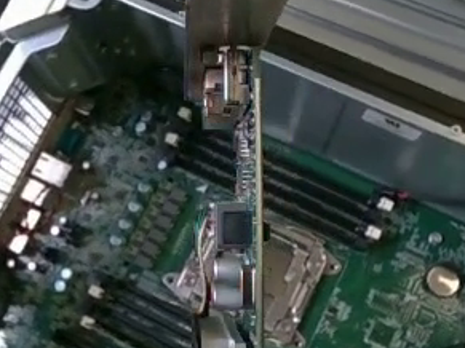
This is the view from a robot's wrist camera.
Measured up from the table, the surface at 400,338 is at 1.0 inches.
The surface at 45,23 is 6.4 inches above the table.
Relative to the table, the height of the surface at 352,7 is 0.0 inches.
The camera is 17.8 inches above the table.
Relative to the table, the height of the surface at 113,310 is 1.0 inches.
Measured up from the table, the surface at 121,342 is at 0.9 inches.
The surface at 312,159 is 1.0 inches above the table.
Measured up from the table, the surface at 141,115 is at 1.0 inches.
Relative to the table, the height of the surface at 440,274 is 1.1 inches.
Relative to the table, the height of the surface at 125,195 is 0.9 inches.
